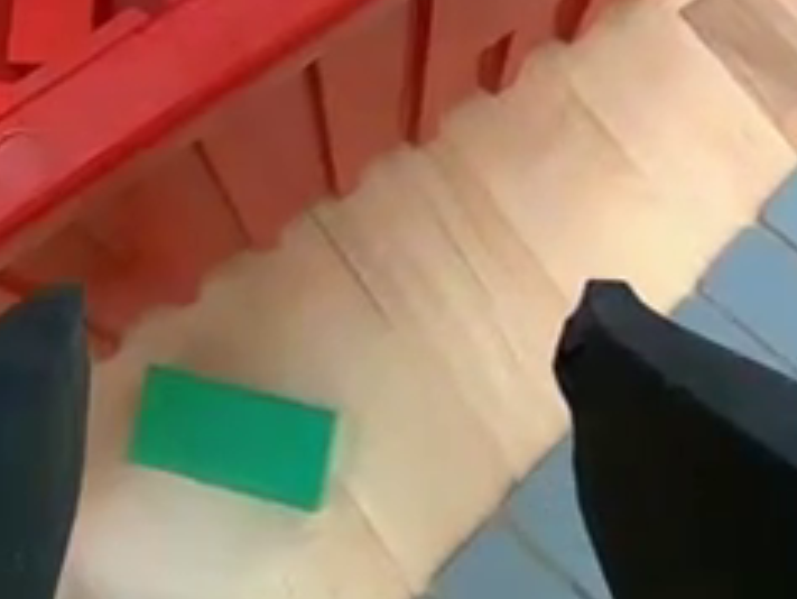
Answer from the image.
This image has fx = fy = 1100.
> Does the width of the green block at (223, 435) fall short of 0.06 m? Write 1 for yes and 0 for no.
1
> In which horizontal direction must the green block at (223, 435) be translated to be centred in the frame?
right
